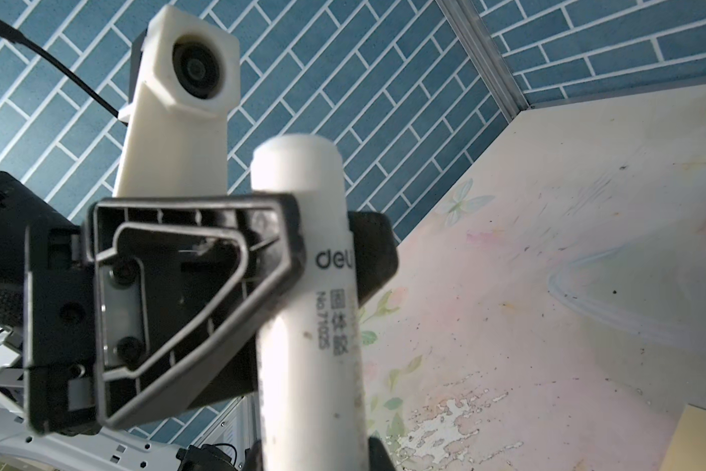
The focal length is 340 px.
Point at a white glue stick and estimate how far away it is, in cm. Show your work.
Location: (310, 365)
Edges: (258, 338), (357, 332)
Size in the image = √((357 − 258)² + (338 − 332)²) = 99 px
Real size ≈ 2.2 cm
Depth = focal length × real size / size in the image = 340 × 2.2 / 99 = 7.6 cm
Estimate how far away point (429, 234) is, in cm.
61.8
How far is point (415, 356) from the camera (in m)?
0.456
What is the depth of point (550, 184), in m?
0.477
